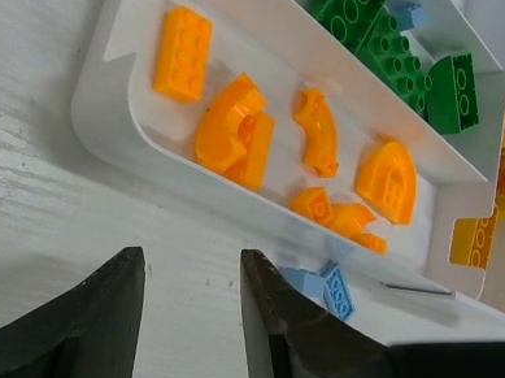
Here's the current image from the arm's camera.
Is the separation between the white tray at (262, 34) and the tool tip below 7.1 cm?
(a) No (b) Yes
(a)
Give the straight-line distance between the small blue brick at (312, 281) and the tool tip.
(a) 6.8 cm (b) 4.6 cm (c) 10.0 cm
(c)
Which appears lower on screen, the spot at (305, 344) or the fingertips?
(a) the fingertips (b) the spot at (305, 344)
(b)
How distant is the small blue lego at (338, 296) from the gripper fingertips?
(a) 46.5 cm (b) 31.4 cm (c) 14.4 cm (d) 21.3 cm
(c)
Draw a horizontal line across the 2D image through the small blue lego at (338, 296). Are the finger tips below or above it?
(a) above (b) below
(a)
